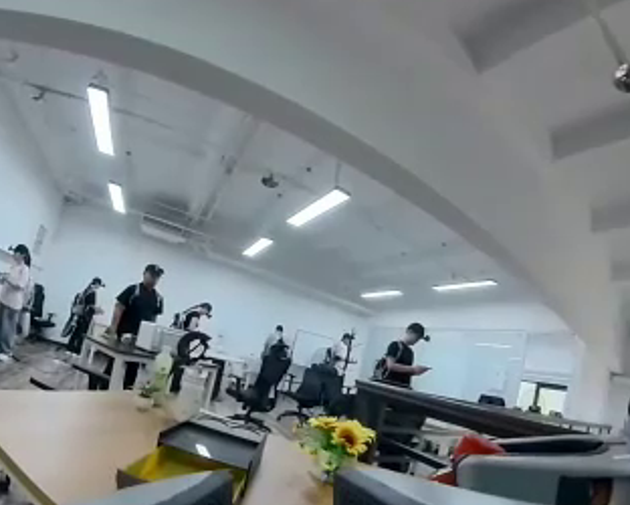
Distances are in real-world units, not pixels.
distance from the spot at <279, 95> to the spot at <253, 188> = 3.7 metres
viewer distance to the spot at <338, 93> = 1.6 metres
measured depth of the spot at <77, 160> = 4.2 metres
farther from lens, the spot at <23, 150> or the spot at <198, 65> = the spot at <23, 150>
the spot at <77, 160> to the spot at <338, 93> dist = 4.7 metres
